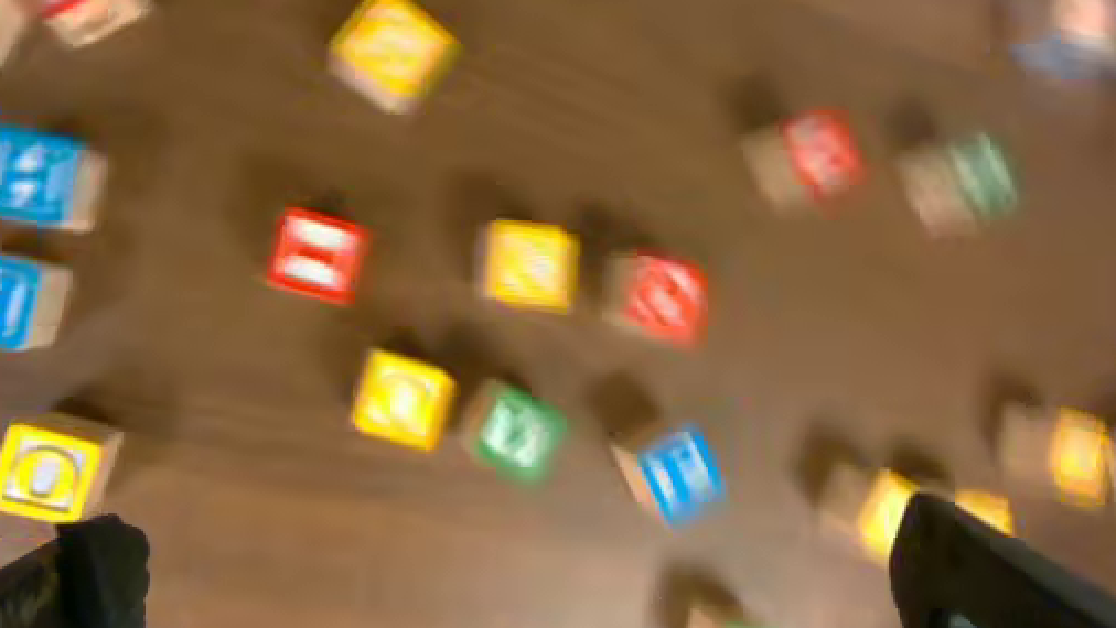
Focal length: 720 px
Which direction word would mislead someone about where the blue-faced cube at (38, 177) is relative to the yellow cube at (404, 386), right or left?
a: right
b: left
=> a: right
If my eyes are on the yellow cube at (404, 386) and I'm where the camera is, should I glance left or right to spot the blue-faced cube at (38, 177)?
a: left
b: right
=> a: left
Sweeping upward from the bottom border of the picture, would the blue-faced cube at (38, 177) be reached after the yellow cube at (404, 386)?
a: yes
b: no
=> a: yes
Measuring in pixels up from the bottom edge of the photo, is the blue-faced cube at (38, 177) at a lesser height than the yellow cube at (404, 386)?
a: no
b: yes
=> a: no
